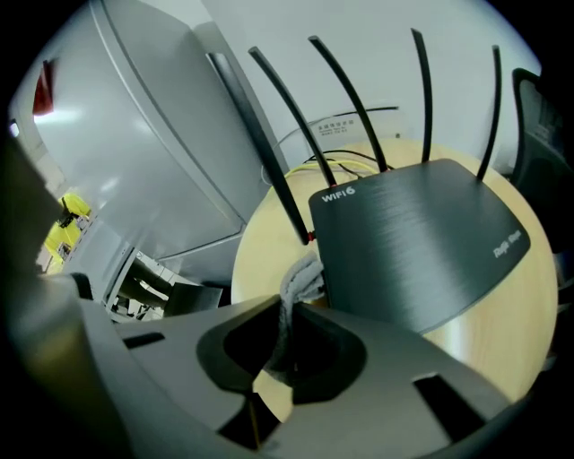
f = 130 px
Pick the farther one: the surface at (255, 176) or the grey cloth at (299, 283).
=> the surface at (255, 176)
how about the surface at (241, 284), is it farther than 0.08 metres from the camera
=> yes
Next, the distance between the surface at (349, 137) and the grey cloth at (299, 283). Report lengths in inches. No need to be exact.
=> 18 inches
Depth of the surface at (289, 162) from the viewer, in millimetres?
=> 480 millimetres
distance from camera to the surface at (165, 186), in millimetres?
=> 208 millimetres
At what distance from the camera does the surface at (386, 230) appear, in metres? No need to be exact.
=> 0.11 metres
